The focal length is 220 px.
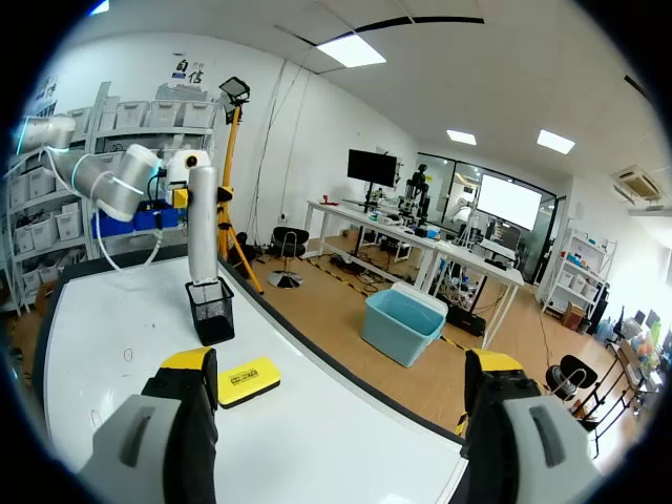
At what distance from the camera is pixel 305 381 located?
0.320 m

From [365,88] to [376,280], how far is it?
2982 mm

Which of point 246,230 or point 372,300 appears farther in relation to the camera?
point 246,230

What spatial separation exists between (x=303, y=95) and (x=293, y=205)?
5.397 feet

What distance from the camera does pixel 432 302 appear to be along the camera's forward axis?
1650 millimetres

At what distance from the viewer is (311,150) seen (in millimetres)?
2952

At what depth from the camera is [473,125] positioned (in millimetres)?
2926

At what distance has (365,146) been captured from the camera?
378.9 centimetres

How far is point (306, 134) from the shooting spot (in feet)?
9.076

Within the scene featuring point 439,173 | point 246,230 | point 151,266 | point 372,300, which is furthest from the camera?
point 439,173

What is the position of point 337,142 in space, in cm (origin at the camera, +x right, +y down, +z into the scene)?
(-6.1, -185.8, 325.0)

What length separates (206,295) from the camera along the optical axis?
0.347 m

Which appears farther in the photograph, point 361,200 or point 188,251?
point 361,200

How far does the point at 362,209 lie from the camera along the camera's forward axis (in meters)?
2.732

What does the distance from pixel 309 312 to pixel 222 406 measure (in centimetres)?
159.2

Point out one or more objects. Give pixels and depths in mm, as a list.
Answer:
- holder [212, 309]: 316 mm
- eraser [250, 381]: 265 mm
- probe [202, 225]: 278 mm

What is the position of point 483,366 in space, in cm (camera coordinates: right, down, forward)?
(5.7, 4.4, 6.7)

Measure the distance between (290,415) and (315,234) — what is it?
11.359ft
